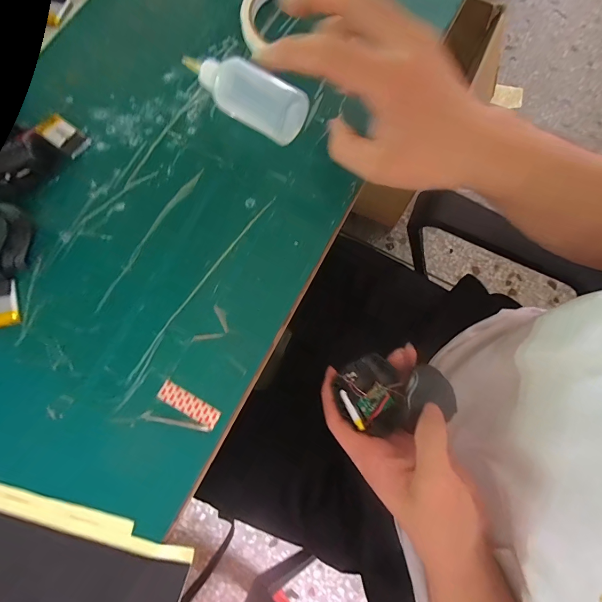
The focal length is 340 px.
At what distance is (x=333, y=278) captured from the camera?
50.9 centimetres

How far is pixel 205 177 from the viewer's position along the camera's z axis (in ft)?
0.882

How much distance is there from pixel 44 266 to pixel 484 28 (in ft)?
3.466

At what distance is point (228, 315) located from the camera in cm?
24.3

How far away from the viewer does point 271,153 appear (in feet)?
0.895

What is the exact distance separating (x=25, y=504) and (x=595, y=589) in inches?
12.91

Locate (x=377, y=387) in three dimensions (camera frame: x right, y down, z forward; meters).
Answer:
(0.061, 0.069, 0.272)

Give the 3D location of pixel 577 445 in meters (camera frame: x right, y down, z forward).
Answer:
(0.176, 0.092, 0.217)

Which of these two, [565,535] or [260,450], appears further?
[260,450]

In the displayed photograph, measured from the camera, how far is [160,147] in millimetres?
274

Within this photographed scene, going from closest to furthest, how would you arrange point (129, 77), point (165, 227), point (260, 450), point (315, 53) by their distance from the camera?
point (315, 53) < point (165, 227) < point (129, 77) < point (260, 450)

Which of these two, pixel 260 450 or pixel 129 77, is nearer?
pixel 129 77

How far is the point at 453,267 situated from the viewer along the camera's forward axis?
1027mm

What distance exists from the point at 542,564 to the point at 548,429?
0.082m

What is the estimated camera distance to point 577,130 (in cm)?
118.9

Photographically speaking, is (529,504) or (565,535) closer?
(565,535)

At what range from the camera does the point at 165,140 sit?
276 millimetres

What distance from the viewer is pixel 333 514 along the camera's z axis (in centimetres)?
39.8

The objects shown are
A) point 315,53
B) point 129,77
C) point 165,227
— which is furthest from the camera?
point 129,77

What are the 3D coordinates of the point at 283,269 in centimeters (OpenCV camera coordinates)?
(-1.3, -2.3, 25.3)

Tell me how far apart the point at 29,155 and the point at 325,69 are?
221mm

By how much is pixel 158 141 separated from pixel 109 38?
116 mm

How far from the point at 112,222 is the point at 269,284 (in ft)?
0.426
